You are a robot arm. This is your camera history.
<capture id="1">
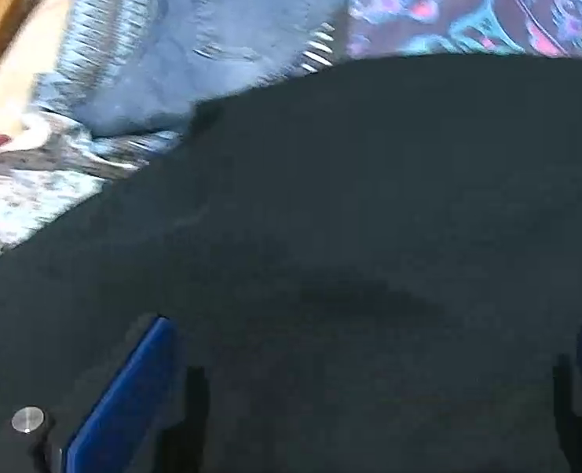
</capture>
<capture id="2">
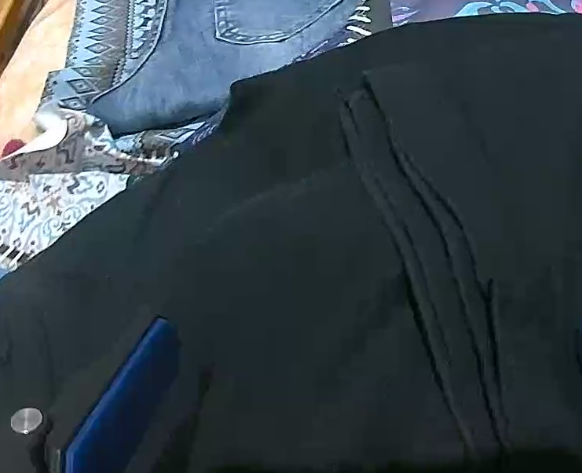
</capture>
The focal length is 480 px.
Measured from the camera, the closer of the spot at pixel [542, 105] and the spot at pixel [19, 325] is the spot at pixel [542, 105].
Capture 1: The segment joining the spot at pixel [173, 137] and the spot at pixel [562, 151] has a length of 26 cm.
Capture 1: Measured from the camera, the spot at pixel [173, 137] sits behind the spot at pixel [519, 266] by 20 cm.
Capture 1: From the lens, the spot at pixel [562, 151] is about 16 cm away.
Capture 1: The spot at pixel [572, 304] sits 13 cm from the camera.
